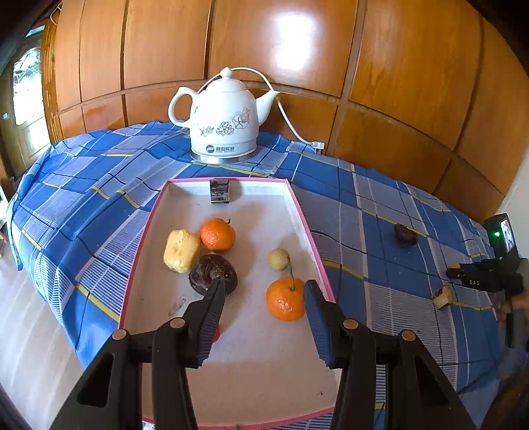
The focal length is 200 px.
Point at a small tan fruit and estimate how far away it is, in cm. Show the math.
Pixel: (278, 257)
Edge pixels: (275, 248), (282, 269)
Apparent size = sqrt((282 - 275)**2 + (269 - 248)**2) = 22 px
Physical size ~ 2.3 cm
Depth = focal length * physical size / apparent size = 200 * 2.3 / 22 = 20.9 cm
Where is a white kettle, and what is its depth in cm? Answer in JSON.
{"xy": [226, 117], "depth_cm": 33.0}
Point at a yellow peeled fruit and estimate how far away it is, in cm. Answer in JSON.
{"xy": [182, 247], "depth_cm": 19.6}
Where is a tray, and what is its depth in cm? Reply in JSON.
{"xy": [263, 375], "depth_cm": 14.0}
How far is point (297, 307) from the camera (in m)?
0.161
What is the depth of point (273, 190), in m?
0.313
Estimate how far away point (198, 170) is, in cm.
36.2
